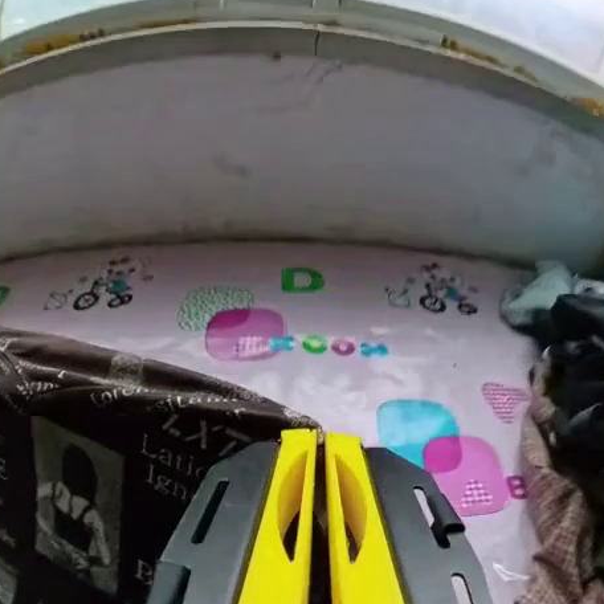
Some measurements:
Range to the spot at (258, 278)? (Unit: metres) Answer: 0.783 m
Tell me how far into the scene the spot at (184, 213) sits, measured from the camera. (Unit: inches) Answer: 33.3 in
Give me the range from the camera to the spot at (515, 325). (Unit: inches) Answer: 29.5 in
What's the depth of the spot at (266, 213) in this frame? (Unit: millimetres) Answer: 857 mm
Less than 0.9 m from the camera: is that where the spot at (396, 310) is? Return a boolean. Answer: true
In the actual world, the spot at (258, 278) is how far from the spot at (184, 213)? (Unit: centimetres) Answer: 24.5 cm
